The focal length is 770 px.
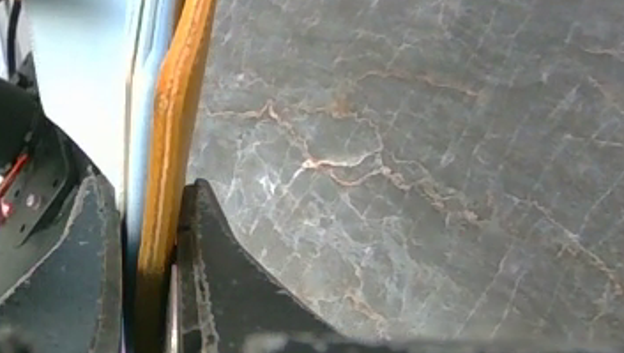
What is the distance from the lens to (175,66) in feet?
0.340

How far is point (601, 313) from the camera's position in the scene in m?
0.225

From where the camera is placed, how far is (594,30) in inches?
10.15

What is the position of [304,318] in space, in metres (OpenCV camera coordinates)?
(-0.001, 0.015, 0.084)

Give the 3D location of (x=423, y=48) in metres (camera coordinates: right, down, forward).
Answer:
(0.042, -0.050, 0.307)

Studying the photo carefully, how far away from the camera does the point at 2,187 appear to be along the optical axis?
528 millimetres

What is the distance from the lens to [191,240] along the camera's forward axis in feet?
0.354

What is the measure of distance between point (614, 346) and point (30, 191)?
38.7cm

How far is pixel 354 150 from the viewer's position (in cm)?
31.2

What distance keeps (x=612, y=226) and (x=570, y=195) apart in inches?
0.64

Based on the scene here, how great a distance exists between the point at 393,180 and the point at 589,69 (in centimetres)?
7.6

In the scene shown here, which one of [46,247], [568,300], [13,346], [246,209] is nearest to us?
[13,346]

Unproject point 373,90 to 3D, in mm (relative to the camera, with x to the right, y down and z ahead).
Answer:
(24, -35, 317)

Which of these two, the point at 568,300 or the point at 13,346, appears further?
the point at 568,300

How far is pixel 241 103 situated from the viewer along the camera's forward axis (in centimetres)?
38.0

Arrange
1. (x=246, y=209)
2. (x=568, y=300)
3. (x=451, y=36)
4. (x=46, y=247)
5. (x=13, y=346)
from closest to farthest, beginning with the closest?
1. (x=13, y=346)
2. (x=568, y=300)
3. (x=451, y=36)
4. (x=246, y=209)
5. (x=46, y=247)

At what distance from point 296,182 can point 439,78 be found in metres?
0.074

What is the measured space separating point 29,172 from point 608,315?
397 mm

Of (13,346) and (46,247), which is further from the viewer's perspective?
(46,247)

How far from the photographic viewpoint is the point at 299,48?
36.2 cm

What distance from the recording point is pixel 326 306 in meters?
0.293

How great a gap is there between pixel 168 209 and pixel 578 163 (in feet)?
0.551
